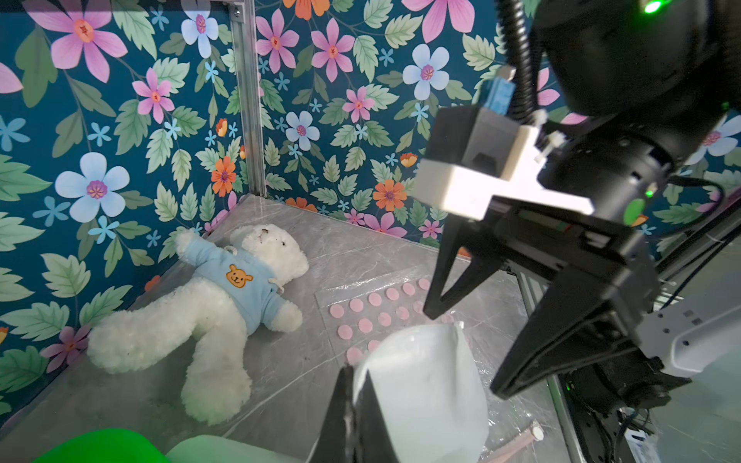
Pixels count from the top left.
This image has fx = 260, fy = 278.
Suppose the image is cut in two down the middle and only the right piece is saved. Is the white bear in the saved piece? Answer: No.
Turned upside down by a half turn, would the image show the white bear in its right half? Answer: Yes.
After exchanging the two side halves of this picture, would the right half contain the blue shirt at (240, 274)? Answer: Yes.
